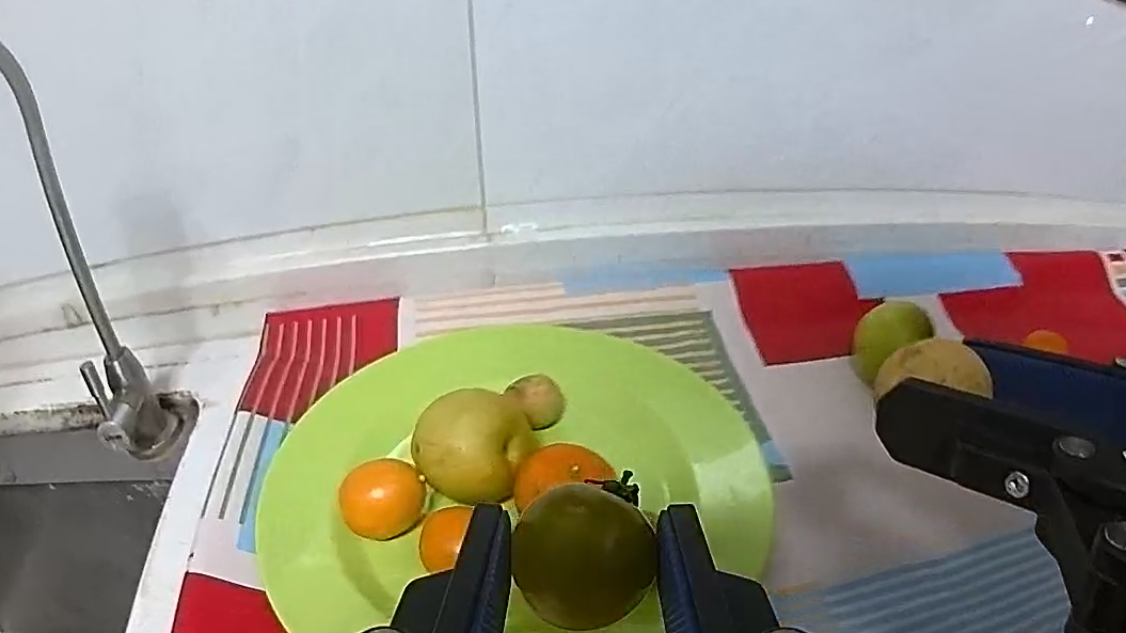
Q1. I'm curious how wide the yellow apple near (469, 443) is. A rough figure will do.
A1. 4 centimetres

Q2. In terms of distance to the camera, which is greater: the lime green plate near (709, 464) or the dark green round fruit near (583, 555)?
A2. the lime green plate

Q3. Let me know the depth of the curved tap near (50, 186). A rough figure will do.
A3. 23 centimetres

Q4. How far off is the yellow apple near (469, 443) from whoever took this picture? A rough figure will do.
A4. 26 centimetres

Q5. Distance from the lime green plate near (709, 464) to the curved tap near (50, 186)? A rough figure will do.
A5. 35 centimetres

